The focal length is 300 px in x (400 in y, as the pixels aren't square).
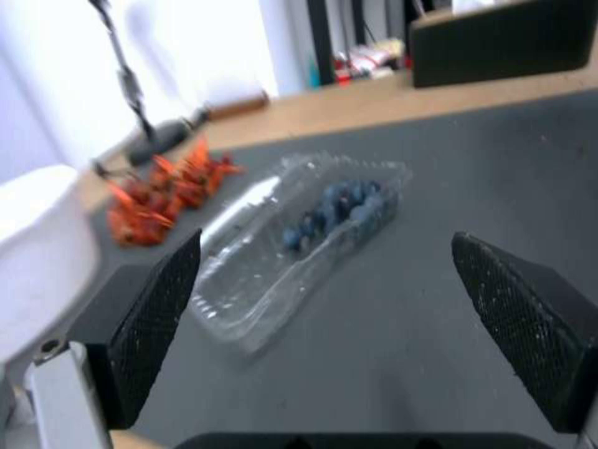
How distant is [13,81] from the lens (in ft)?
3.137

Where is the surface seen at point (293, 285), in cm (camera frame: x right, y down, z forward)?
(-0.7, 4.1, 28.0)

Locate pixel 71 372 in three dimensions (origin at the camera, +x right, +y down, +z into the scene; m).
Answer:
(-0.046, 0.022, 0.060)

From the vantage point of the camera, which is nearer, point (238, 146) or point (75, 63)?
point (238, 146)

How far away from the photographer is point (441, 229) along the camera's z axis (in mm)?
276

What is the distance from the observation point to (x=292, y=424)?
0.192 meters

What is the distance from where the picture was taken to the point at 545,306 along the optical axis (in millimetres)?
76

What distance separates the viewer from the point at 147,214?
44.2cm

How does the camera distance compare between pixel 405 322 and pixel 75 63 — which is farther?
pixel 75 63

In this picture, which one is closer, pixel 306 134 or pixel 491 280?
pixel 491 280

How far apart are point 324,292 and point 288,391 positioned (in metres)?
0.075

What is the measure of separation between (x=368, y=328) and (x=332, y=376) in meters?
0.039

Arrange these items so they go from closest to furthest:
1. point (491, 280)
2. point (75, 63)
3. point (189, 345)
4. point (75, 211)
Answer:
point (491, 280) < point (189, 345) < point (75, 211) < point (75, 63)

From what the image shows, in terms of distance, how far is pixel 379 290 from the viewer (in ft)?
0.811

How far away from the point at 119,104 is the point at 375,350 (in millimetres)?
974

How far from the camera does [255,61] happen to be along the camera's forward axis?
0.691m

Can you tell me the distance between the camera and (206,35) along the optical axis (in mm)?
703

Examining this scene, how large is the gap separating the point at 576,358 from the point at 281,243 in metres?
0.279

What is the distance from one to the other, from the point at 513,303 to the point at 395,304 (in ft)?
0.494

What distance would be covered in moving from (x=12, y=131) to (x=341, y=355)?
126.3 centimetres

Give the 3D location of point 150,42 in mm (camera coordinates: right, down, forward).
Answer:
(-398, -364, 787)

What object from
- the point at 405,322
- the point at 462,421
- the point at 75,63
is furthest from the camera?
the point at 75,63

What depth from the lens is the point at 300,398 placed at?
203 mm
